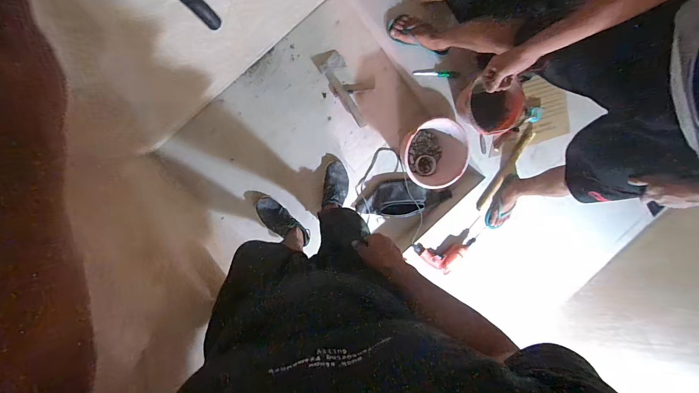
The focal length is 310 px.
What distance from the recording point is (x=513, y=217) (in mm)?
1386

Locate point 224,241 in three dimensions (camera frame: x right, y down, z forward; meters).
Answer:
(-0.512, 0.185, 1.285)

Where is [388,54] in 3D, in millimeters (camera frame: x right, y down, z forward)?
(163, -586, 1281)

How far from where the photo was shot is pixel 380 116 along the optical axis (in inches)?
54.44

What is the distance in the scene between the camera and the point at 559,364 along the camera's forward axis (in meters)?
0.35

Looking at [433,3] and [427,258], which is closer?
[433,3]

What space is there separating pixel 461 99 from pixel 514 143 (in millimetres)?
356

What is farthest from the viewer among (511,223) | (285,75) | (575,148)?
(511,223)

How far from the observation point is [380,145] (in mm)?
1412

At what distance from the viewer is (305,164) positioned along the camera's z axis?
4.510 ft

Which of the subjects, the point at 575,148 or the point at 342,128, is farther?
the point at 342,128

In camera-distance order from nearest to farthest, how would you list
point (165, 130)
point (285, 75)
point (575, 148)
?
point (575, 148), point (165, 130), point (285, 75)

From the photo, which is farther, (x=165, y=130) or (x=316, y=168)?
(x=316, y=168)

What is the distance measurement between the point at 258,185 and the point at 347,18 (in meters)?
0.76

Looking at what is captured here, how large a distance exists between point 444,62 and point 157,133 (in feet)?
3.62

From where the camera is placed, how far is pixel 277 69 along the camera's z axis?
1.26 metres

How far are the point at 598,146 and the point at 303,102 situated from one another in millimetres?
1021

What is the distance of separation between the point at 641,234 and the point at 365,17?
145.1 cm

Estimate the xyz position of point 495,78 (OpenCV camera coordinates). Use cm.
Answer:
(36.5, -29.5, 77.3)

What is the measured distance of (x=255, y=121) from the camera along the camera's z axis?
1301mm

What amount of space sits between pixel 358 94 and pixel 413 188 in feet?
1.54

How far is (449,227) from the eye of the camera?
139.9 cm

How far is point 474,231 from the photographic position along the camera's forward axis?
1.42m
